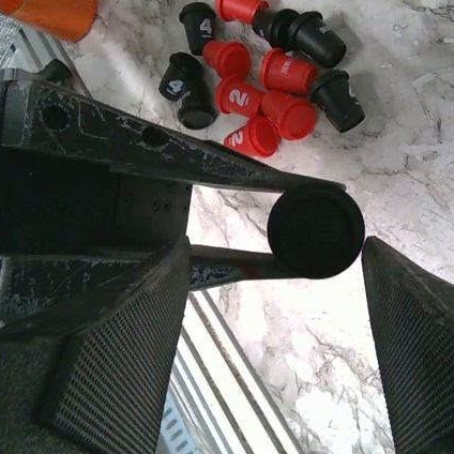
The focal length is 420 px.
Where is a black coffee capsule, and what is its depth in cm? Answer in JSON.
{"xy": [309, 36], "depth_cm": 33.4}
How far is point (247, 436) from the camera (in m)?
0.358
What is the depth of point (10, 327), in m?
0.073
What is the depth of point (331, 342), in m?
0.328
